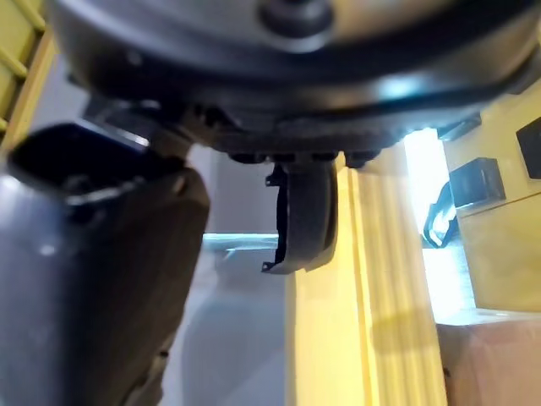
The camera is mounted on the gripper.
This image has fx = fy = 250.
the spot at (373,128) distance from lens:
5.7 cm.
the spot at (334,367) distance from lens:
19.1 cm.
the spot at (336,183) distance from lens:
16.4 cm.
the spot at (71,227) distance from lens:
3.7 cm.
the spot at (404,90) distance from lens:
4.9 cm.
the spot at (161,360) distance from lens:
7.1 cm.
